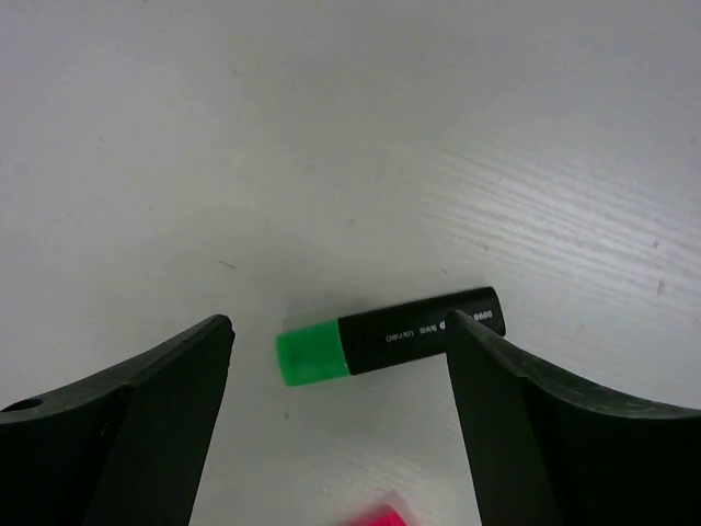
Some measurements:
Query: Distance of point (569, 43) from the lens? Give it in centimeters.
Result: 19.4 centimeters
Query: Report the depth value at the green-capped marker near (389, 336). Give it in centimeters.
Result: 19.1 centimeters
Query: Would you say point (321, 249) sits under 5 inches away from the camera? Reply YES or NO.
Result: NO
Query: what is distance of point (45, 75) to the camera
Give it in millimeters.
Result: 229 millimeters
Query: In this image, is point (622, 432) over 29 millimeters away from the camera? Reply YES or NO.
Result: YES
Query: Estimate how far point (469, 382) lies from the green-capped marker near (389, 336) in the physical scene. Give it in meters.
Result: 0.076 meters
